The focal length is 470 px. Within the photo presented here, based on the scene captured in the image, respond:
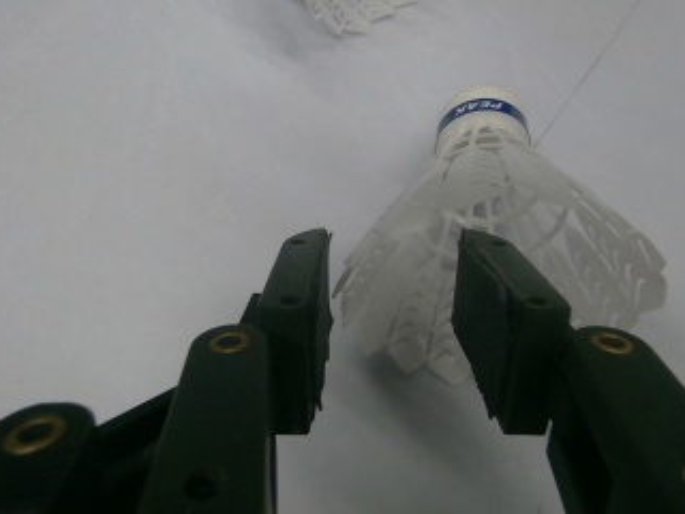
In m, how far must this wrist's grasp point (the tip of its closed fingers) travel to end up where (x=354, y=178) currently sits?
0.049

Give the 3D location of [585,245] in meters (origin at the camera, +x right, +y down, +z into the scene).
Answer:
(0.061, -0.003, 0.114)

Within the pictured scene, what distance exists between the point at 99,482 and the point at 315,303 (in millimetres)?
39

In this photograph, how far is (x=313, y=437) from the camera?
117mm

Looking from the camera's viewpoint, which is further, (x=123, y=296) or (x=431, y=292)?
(x=123, y=296)

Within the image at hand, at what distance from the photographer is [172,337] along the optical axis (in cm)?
13.2

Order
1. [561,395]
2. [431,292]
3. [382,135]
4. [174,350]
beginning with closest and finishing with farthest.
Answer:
[561,395], [431,292], [174,350], [382,135]

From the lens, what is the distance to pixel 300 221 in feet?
0.474

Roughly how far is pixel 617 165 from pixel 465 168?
0.064 meters

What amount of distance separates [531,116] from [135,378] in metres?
0.145

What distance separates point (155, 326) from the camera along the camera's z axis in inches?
5.28

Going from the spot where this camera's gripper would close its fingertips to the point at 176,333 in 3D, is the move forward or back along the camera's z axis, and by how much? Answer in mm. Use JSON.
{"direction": "forward", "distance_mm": 21}

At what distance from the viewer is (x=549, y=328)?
0.070m

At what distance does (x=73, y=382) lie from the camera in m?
0.130

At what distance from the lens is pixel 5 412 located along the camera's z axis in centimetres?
12.8

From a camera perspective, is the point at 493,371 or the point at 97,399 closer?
the point at 493,371

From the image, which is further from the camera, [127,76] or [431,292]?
[127,76]

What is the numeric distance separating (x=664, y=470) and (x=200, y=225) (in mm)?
131

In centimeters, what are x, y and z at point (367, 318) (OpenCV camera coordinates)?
(0.6, 1.5, 11.5)

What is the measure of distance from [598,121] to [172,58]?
156 millimetres

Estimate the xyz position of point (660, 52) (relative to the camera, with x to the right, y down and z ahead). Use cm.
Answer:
(11.2, -7.2, 15.9)

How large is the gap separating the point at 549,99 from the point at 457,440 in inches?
4.50

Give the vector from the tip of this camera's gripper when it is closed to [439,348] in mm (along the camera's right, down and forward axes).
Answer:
(12, 17, 5)

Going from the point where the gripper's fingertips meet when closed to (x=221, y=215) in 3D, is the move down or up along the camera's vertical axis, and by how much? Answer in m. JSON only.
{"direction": "up", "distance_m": 0.020}

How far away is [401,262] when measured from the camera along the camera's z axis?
10.8 centimetres

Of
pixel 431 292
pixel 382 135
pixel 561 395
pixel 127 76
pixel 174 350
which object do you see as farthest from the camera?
pixel 127 76

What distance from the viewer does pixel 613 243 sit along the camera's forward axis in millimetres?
113
